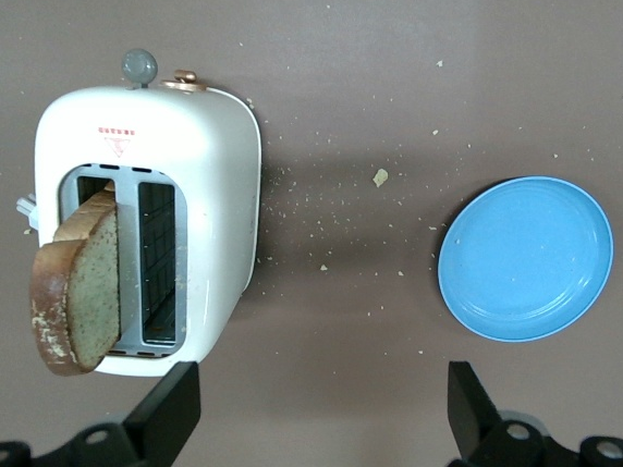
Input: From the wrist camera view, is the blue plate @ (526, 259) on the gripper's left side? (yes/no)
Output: no
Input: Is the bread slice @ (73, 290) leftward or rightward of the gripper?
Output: left
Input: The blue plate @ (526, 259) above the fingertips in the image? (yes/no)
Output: yes
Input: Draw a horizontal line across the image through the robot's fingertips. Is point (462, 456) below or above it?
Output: below
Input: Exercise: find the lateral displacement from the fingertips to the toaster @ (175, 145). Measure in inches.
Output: 4.3 in left
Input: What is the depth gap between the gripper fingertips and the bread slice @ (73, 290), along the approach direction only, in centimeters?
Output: 8.6 cm
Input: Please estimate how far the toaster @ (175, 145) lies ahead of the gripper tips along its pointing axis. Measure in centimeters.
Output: 12.7 cm
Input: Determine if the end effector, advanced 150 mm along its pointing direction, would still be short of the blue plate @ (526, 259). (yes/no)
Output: yes
